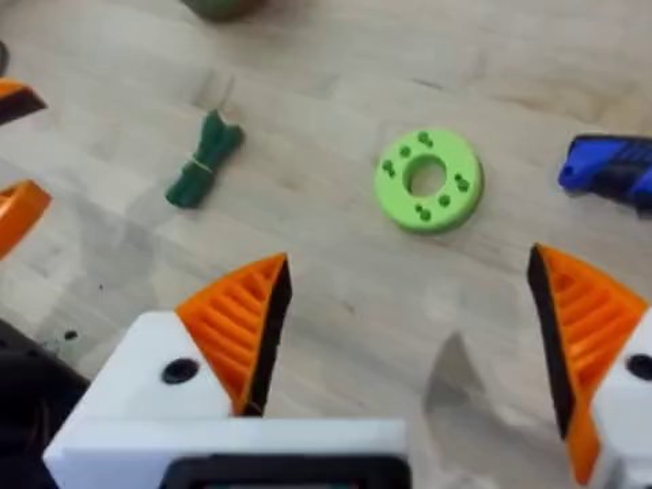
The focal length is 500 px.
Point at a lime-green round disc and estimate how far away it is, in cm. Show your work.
Location: (435, 212)
Endpoints: (378, 198), (478, 164)
Size in the image = √((478 - 378)² + (198 - 164)²) = 106 px
Actual size ≈ 8.7 cm
Depth = focal length × actual size / size in the image = 500 × 8.7 / 106 = 41.0 cm
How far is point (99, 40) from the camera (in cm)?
61.4
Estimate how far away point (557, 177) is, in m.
0.397
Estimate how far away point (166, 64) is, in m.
0.567
